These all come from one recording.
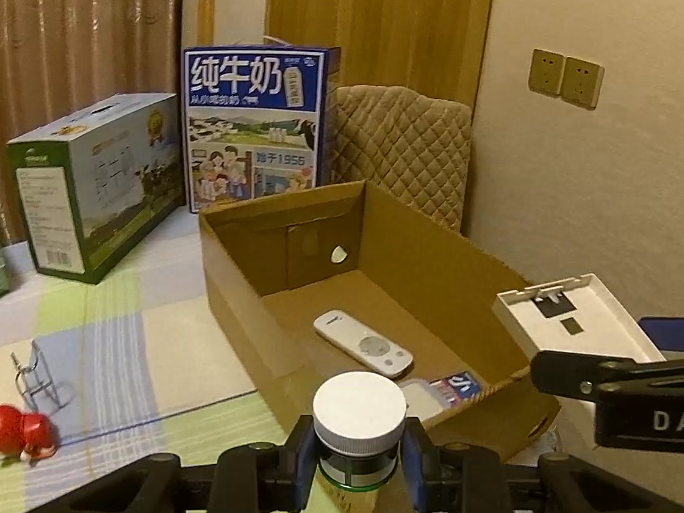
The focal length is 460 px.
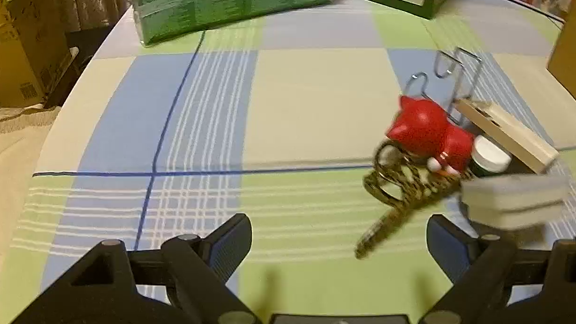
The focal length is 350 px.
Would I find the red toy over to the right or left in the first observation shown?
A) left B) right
A) left
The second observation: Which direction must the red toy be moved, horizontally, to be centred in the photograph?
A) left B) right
A) left
